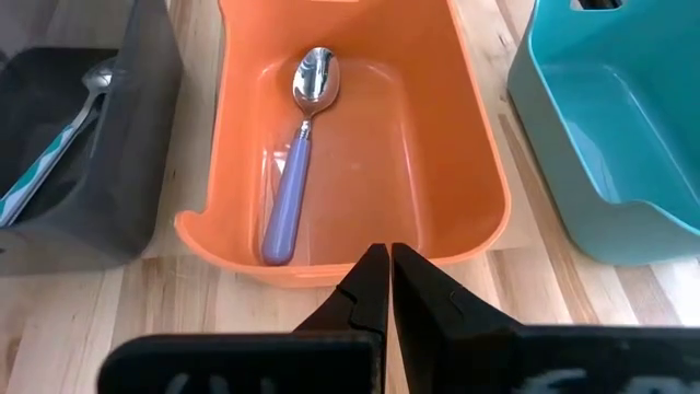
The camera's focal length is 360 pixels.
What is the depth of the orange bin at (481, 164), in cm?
18.6
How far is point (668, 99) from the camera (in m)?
0.28
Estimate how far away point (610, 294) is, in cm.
22.9
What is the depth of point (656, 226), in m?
0.18
